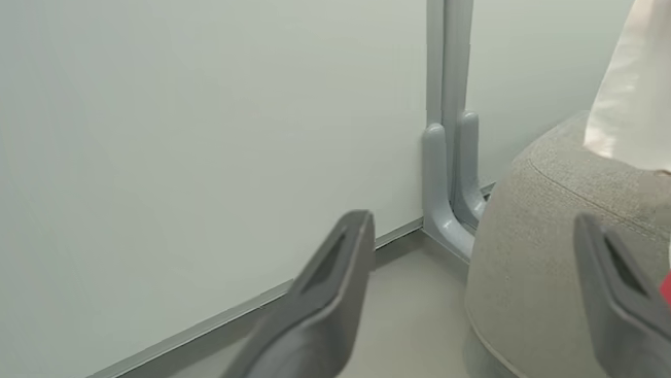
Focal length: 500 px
viewer distance to the point at (513, 309):
48.2 centimetres
the point at (51, 118) depth estimate:
53.5 centimetres
closer one (the point at (455, 72), the point at (223, 174)):
The point at (223, 174)
farther one between the point at (83, 246) and the point at (317, 192):
The point at (317, 192)
depth to the point at (488, 279):
50.7 centimetres
